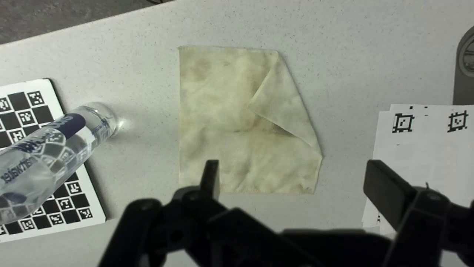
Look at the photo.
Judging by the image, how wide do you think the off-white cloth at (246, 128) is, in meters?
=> Around 0.245 m across.
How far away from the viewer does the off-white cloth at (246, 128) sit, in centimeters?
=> The depth is 51.6 cm.
